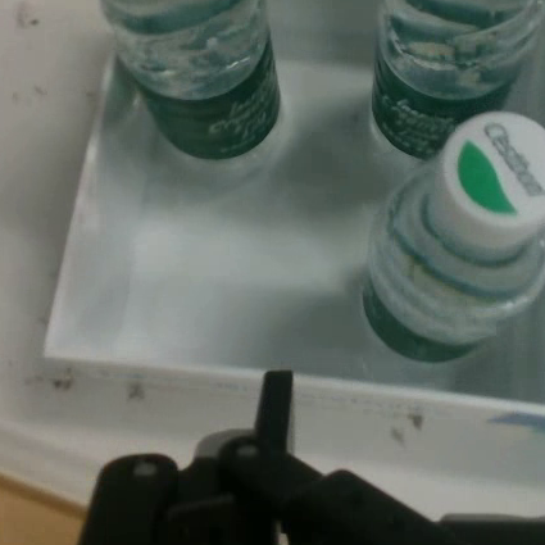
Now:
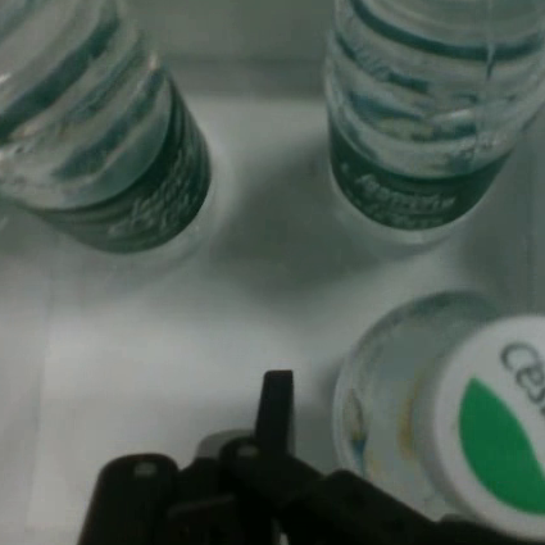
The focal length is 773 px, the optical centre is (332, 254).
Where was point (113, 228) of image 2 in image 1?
[213, 127]
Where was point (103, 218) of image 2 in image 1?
[207, 115]
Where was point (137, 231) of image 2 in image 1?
[227, 135]
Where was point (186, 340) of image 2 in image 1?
[247, 240]
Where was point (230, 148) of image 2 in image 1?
[291, 98]
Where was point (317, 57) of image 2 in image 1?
[365, 34]
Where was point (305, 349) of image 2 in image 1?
[340, 254]
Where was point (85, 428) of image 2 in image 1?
[164, 300]
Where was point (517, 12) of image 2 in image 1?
out of view
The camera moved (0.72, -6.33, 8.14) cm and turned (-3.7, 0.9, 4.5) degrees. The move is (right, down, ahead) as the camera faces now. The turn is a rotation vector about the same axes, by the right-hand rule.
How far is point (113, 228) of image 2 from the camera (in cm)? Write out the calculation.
In image 1: (213, 127)
Lens distortion: small
With the camera's turn undone = (213, 127) rotated by (3.7, -0.9, -4.5) degrees = (187, 85)
Disparity in y = 85 - 228 = -143 px
Pixels from centre = 85 - 254 = -169 px
Depth = (focal length * move down - pixels from centre * move ahead) / disparity = (773 * (-6.33) - (-169) * 8.14) / (-143) = (-4893.09 - (-1375.66)) / (-143) = -3517.43 / (-143) = 24.6 cm
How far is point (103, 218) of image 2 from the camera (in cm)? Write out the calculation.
In image 1: (207, 115)
Lens distortion: small
With the camera's turn undone = (207, 115) rotated by (3.7, -0.9, -4.5) degrees = (180, 73)
Disparity in y = 73 - 218 = -145 px
Pixels from centre = 73 - 254 = -181 px
Depth = (focal length * move down - pixels from centre * move ahead) / disparity = (773 * (-6.33) - (-181) * 8.14) / (-145) = (-4893.09 - (-1473.34)) / (-145) = -3419.75 / (-145) = 23.6 cm
